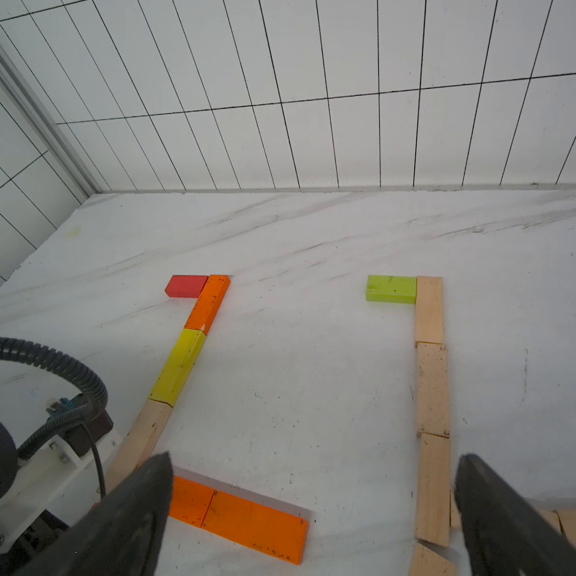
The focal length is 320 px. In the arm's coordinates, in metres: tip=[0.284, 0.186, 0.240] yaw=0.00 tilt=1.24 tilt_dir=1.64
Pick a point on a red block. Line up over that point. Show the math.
Red block: at (187, 286)
Where the gripper would land: (364, 565)
Gap right in the picture ≈ -0.221 m
Gap up in the picture ≈ 0.291 m
Picture right, in the arm's axes = (cos(yaw), sin(yaw)) = (cos(0.00), sin(0.00)) = (1.000, 0.000)
Picture up, in the arm's axes = (-sin(yaw), cos(yaw)) = (0.000, 1.000)
Move = gap right × picture right + gap up × picture up = -0.221 × (1.000, 0.000) + 0.291 × (0.000, 1.000) = (-0.221, 0.291) m
Target = tip + move = (0.284, 0.186) + (-0.221, 0.291) = (0.063, 0.477) m
Distance to move = √((-0.221)² + 0.291²) = 0.365 m
Lined up before the move (within 0.02 m)? 0.365 ≥ 0.02, so no
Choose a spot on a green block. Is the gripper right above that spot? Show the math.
Green block: at (391, 289)
Where the gripper would land: (364, 565)
Gap right in the picture ≈ 0.059 m
Gap up in the picture ≈ 0.246 m
Picture right, in the arm's axes = (cos(yaw), sin(yaw)) = (cos(0.00), sin(0.00)) = (1.000, 0.000)
Picture up, in the arm's axes = (-sin(yaw), cos(yaw)) = (0.000, 1.000)
Move = gap right × picture right + gap up × picture up = 0.059 × (1.000, 0.000) + 0.246 × (0.000, 1.000) = (0.059, 0.246) m
Target = tip + move = (0.284, 0.186) + (0.059, 0.246) = (0.343, 0.432) m
Distance to move = √(0.059² + 0.246²) = 0.253 m
Lined up (within 0.02 m)? 0.253 ≥ 0.02, so no
